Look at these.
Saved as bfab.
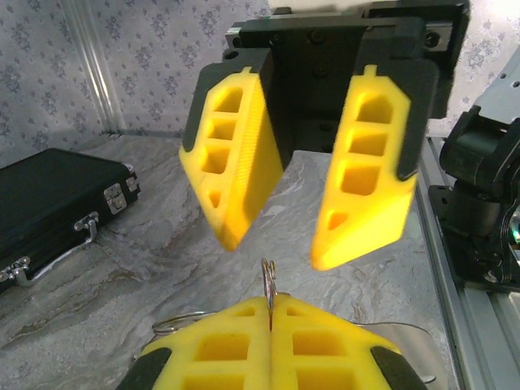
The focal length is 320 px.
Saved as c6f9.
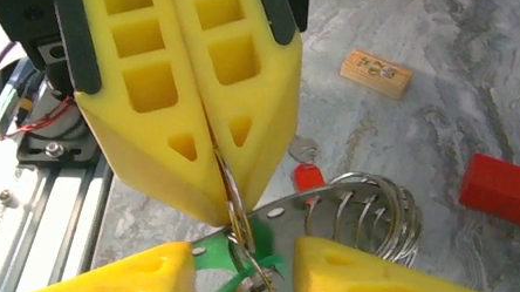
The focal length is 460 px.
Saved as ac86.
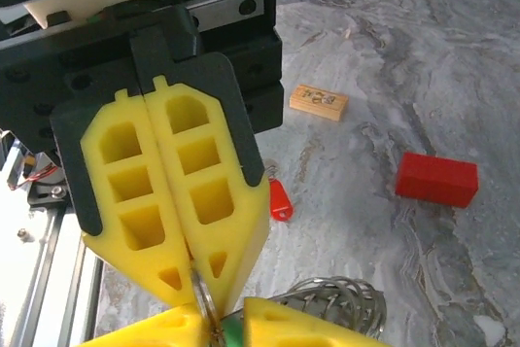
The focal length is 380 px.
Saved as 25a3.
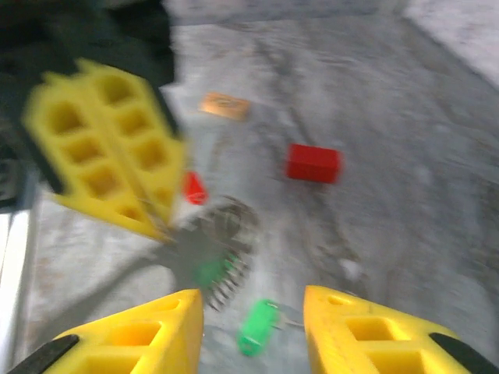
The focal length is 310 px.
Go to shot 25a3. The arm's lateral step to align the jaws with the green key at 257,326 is 0.5 centimeters right.
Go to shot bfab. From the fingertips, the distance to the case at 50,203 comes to 40.8 centimeters.
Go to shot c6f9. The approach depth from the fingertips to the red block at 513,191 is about 18.6 centimeters.
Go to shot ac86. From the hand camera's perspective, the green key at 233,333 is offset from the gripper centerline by 0.6 centimeters down.
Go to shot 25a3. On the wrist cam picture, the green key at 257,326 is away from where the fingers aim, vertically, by 14.5 centimeters down.
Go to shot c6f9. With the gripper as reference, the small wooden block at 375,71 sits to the right.
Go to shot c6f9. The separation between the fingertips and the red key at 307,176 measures 27.6 centimeters.
